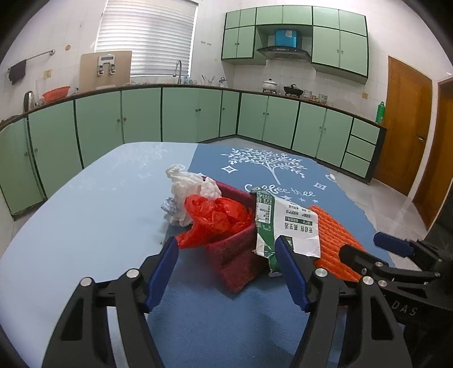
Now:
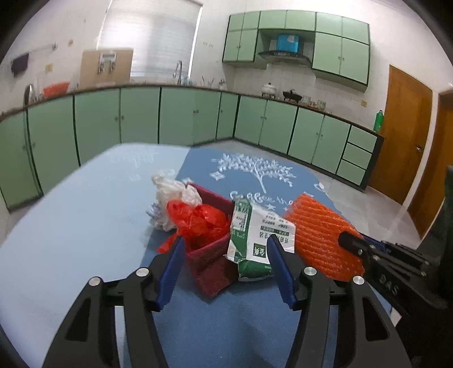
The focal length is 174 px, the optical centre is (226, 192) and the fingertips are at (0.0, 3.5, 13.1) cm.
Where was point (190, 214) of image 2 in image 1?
[211, 209]
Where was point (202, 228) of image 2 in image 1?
[224, 224]
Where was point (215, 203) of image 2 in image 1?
[233, 197]
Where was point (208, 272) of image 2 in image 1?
[232, 265]
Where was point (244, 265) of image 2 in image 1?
[274, 259]
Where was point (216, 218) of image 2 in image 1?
[238, 212]
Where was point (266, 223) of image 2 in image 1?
[290, 214]
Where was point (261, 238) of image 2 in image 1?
[287, 230]
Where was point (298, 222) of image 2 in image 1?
[317, 212]
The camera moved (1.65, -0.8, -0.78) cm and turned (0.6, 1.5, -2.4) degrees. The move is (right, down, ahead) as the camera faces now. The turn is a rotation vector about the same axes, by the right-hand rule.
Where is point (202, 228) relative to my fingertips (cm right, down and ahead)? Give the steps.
Same point in image 1: (224, 224)
Lens distortion: too large to triangulate
Depth by eye ≈ 14.5 cm
Right of the camera = (x - centre x) · depth / focal length = (202 - 226) · 14.5 / 174 = -2.0 cm
Down from the camera = (y - centre y) · depth / focal length = (228 - 192) · 14.5 / 174 = 3.0 cm
Offset = (right, down, depth) - fingertips = (-2.0, 3.0, 14.5) - (0.0, 3.5, 13.1) = (-2.0, -0.5, 1.4) cm
Between the fingers? no
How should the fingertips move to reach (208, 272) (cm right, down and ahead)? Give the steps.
Same point in image 1: (232, 265)
Lens distortion: too large to triangulate
Depth by eye ≈ 14.2 cm
Right of the camera ≈ -1.6 cm
Down from the camera ≈ 7.1 cm
Offset = (right, down, depth) - fingertips = (-1.6, 7.1, 14.2) - (0.0, 3.5, 13.1) = (-1.6, 3.6, 1.1) cm
Between the fingers? no
